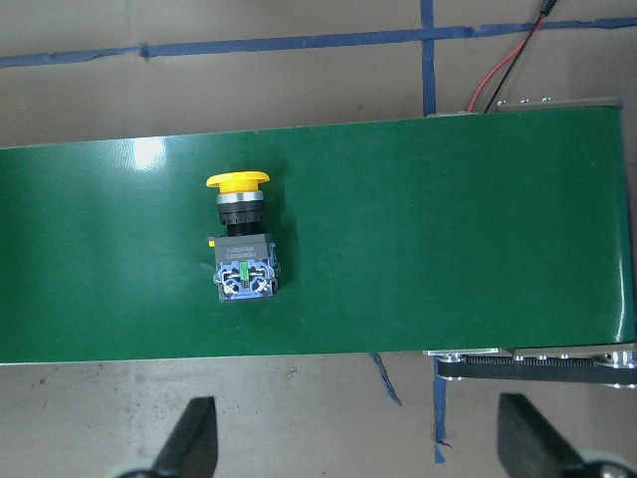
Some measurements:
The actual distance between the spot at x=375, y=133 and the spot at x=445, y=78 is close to 11.1 cm.
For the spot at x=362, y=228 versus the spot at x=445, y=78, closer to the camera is the spot at x=362, y=228.
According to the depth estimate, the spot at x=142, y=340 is 31.1 cm from the camera.
